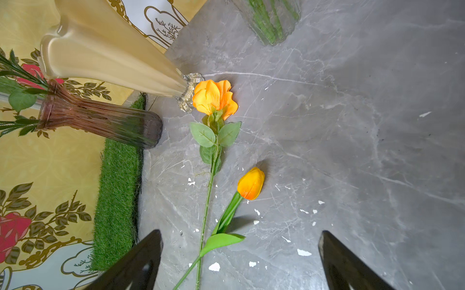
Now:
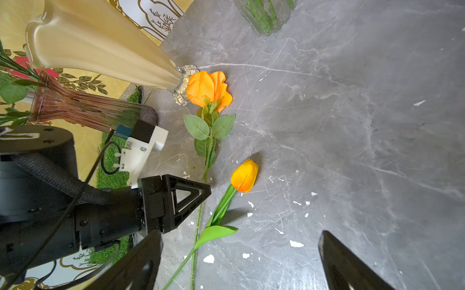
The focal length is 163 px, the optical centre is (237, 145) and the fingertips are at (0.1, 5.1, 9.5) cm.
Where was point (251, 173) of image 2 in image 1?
[258, 180]
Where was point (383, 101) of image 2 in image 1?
[388, 112]
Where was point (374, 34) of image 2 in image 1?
[378, 46]
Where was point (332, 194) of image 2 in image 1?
[340, 203]
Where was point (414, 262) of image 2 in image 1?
[424, 273]
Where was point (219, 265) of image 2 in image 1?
[225, 274]
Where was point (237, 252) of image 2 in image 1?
[243, 260]
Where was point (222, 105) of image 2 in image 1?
[227, 113]
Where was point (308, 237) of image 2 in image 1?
[316, 246]
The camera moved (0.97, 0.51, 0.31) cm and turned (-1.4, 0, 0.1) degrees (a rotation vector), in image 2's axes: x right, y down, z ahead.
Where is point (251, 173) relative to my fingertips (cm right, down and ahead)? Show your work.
Same point in image 1: (258, 180)
Lens distortion: small
Without the rotation = (258, 180) rotated by (1.4, 0, -0.1) degrees = (258, 176)
Disparity in x = 258 - 251 = 7 px, too small to triangulate
Estimated depth: about 22.8 cm
Right of the camera: about 2.0 cm
Down from the camera: about 3.6 cm
Offset = (right, down, depth) - fingertips = (2.0, 3.6, 22.8) - (0.1, 5.1, 9.5) = (1.9, -1.5, 13.3) cm
Between the fingers? no
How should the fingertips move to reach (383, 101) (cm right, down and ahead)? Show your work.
Same point in image 1: (388, 112)
Lens distortion: small
Without the rotation = (388, 112) rotated by (1.4, 0, -0.1) degrees = (389, 108)
Disparity in y = 108 - 101 = 7 px, too small to triangulate
Estimated depth: about 17.4 cm
Right of the camera: about 15.5 cm
Down from the camera: about -4.4 cm
Offset = (right, down, depth) - fingertips = (15.5, -4.4, 17.4) - (0.1, 5.1, 9.5) = (15.4, -9.5, 7.9) cm
Between the fingers? no
